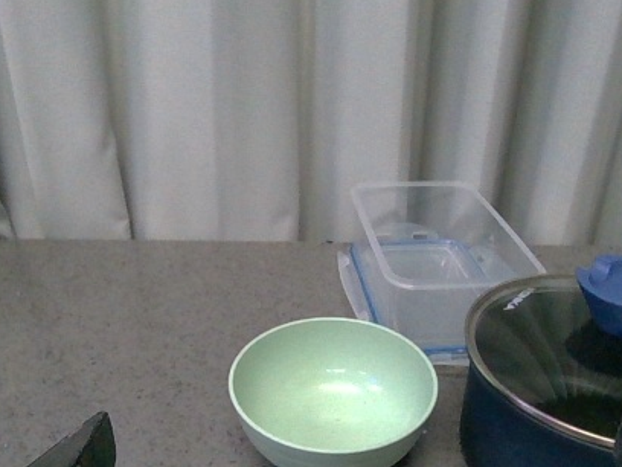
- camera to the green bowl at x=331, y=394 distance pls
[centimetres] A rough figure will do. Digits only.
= 46
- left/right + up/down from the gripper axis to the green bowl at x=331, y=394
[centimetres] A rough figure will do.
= 1 right, 23 down
